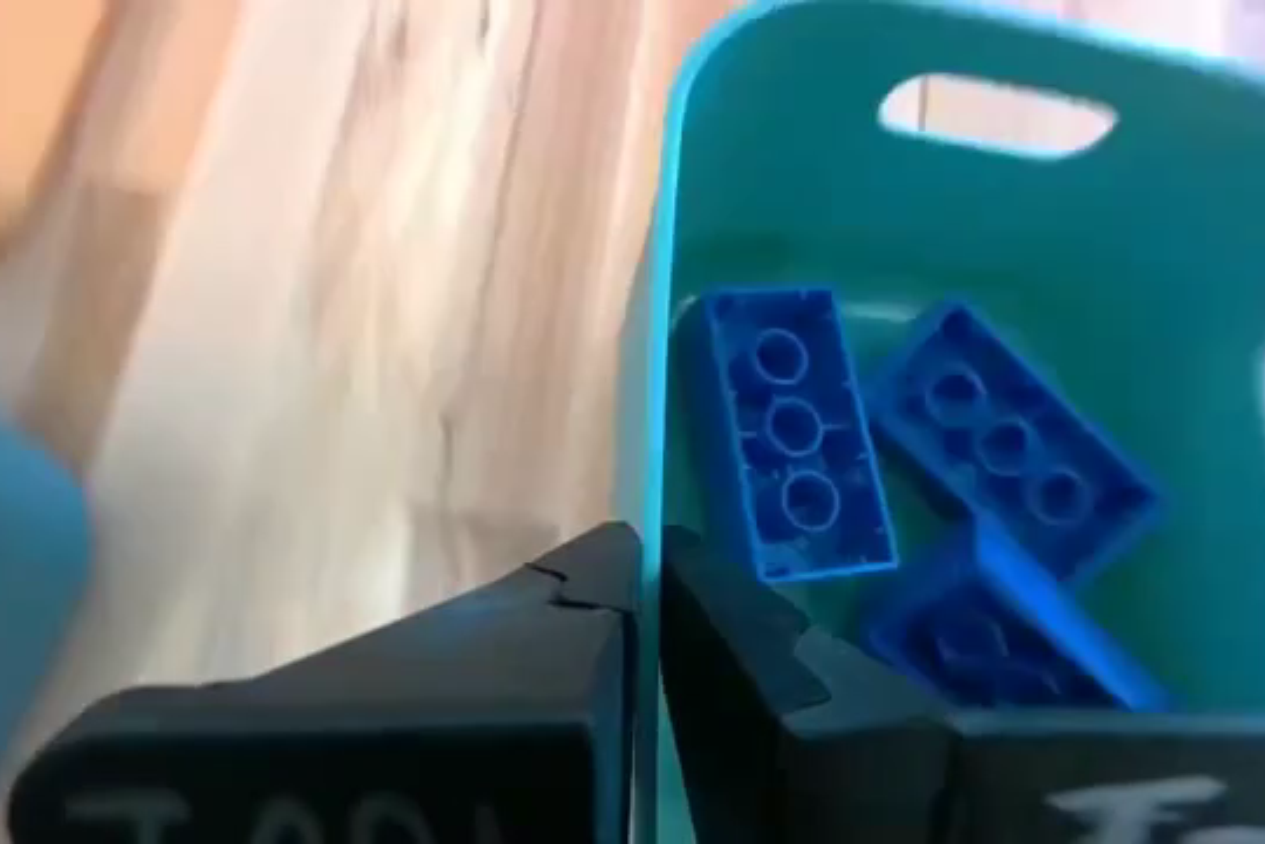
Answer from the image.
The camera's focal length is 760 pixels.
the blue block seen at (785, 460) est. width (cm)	3.7
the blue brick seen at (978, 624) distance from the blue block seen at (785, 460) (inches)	2.0
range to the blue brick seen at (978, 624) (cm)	15.7
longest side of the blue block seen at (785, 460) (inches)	2.5
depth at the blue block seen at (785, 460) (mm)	165
